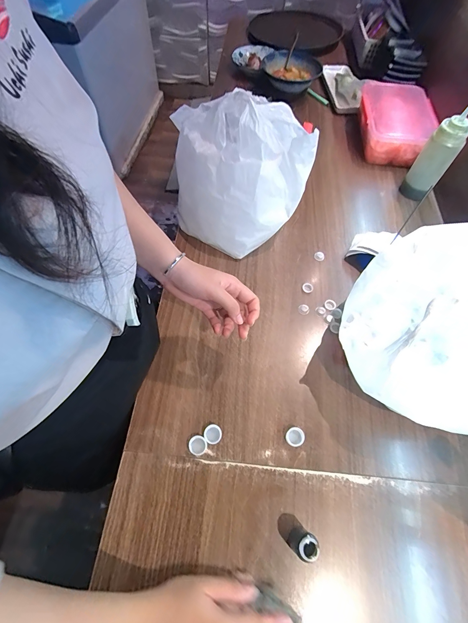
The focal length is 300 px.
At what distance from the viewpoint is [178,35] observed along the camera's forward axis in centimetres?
200.3

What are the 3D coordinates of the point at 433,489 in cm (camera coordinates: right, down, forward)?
(28.4, 25.3, 42.7)

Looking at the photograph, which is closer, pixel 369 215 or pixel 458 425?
pixel 458 425

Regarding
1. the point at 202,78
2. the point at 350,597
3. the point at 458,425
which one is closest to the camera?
the point at 350,597

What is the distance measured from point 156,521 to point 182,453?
0.280 feet

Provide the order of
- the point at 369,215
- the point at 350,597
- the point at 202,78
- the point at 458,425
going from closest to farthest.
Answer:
the point at 350,597 < the point at 458,425 < the point at 369,215 < the point at 202,78

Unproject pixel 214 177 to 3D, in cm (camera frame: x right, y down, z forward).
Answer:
(-3.6, -24.1, 54.2)

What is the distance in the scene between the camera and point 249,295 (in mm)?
427

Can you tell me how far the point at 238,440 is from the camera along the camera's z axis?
1.469ft

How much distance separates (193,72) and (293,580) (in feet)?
8.90

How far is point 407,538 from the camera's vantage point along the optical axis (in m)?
0.40

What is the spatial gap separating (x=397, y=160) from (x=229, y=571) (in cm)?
90.3

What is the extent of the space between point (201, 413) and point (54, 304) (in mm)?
321

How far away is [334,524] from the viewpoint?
1.322 feet

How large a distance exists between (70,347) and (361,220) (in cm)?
66.2

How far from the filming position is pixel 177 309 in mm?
552

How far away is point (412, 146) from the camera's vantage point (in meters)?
0.72

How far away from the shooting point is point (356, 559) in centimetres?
38.7

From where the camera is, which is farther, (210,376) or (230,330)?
(210,376)

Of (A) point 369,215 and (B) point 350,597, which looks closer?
(B) point 350,597

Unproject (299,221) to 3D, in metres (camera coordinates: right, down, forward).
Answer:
(0.147, -0.202, 0.675)

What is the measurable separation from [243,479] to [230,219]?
0.43 meters

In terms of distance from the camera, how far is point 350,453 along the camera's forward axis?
1.471 ft
